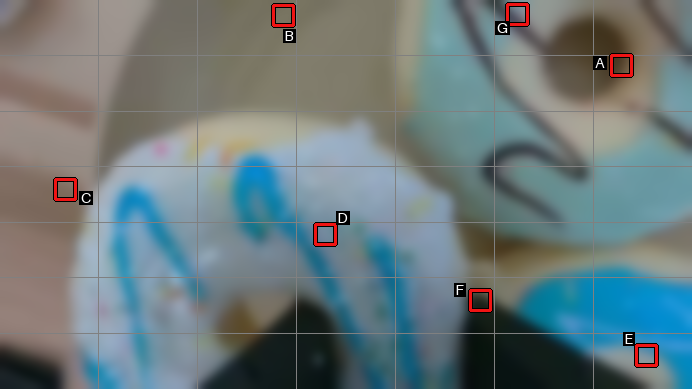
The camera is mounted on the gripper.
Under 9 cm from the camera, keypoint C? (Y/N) N.
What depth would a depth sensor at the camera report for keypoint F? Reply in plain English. Around 9.9 cm.
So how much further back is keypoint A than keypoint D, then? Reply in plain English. Roughly 3.2 cm farther from the camera.
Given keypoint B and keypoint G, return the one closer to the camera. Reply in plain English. Closer: keypoint G
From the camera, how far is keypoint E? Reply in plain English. That's 11.6 cm.
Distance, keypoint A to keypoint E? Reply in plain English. Just about 6.4 cm.
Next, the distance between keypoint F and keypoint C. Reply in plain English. That's roughly 12.4 cm.
